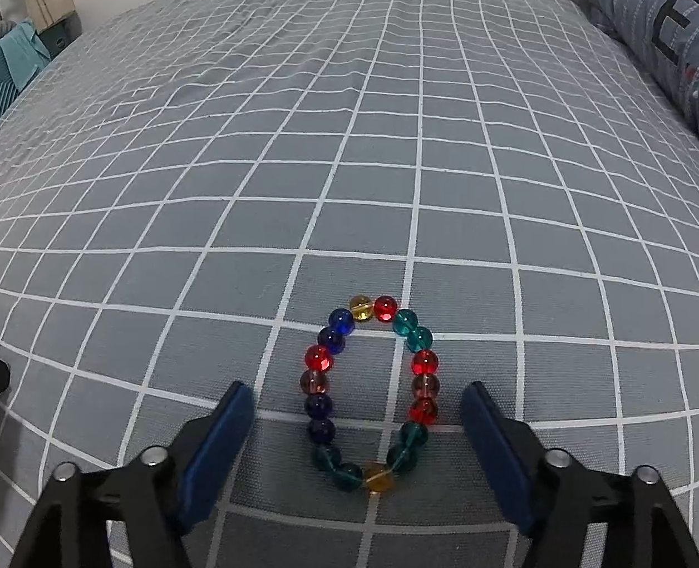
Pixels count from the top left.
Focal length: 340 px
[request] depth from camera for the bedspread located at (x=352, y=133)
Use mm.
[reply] It's 218 mm away.
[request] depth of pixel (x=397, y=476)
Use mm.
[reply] The camera is 98 mm from pixel (x=397, y=476).
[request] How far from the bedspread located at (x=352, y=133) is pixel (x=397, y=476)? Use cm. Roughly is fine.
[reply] Approximately 20 cm.
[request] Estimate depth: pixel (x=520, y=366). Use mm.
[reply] It's about 119 mm away.
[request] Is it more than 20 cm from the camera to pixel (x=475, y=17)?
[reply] yes
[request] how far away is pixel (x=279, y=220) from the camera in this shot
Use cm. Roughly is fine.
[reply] Its depth is about 17 cm.
